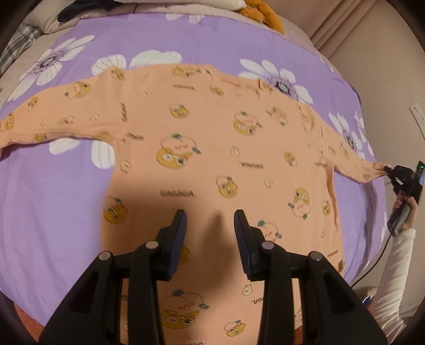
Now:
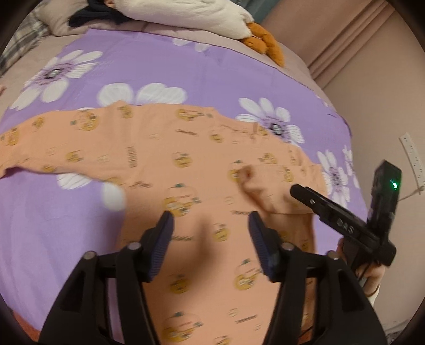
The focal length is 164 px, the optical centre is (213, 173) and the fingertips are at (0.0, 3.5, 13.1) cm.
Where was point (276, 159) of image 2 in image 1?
[285, 113]
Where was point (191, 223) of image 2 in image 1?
[191, 176]
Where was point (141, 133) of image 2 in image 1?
[134, 91]
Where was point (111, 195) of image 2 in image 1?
[101, 153]
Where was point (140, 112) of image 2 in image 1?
[133, 74]
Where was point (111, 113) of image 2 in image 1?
[103, 78]
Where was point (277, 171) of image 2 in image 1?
[287, 124]
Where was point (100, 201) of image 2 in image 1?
[89, 160]
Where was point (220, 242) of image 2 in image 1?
[228, 198]
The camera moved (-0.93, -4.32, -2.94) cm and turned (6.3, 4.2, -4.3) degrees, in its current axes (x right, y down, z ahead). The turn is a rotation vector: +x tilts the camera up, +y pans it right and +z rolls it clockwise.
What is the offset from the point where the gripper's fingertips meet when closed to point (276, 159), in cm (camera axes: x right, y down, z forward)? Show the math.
Match in image 1: (285, 113)
Lens distortion: too large to triangulate
Estimated depth ≈ 32.7 cm
Right of the camera ≈ 13.3 cm
Down from the camera ≈ -3.1 cm
Offset = (right, down, depth) - fingertips = (13.3, -3.1, 32.7) - (0.0, 3.5, 13.1) = (13.3, -6.6, 19.6) cm
Between the fingers? no
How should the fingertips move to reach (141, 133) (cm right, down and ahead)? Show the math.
Match in image 1: (134, 91)
Lens distortion: too large to triangulate
Estimated depth ≈ 22.0 cm
Right of the camera ≈ -10.6 cm
Down from the camera ≈ -5.9 cm
Offset = (right, down, depth) - fingertips = (-10.6, -5.9, 22.0) - (0.0, 3.5, 13.1) = (-10.6, -9.4, 8.9) cm
Between the fingers? no
